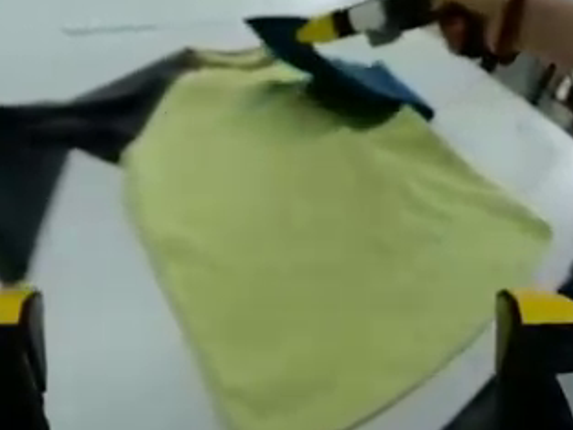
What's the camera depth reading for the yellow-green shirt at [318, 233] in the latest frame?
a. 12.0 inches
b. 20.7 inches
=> a
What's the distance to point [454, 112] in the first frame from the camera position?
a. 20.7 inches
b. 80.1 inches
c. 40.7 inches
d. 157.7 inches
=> a
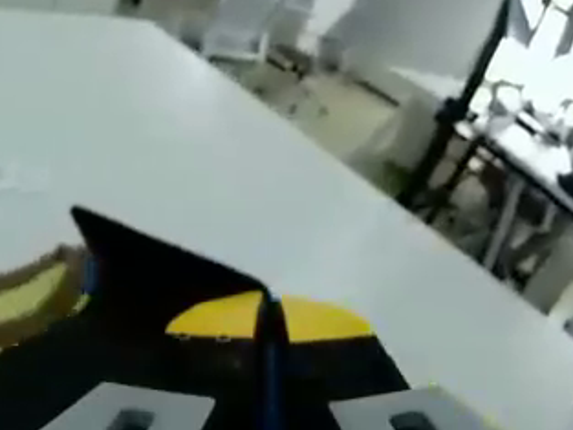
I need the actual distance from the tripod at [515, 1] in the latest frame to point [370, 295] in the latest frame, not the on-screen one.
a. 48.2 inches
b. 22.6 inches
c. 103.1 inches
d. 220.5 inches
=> b
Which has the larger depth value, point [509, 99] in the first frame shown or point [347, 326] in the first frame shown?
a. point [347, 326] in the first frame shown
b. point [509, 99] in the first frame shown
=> b
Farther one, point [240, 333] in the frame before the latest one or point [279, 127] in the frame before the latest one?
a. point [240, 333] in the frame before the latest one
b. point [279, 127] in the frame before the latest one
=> b
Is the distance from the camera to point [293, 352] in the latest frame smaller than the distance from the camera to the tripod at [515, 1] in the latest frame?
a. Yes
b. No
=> a
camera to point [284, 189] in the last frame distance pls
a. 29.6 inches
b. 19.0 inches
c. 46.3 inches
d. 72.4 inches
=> b
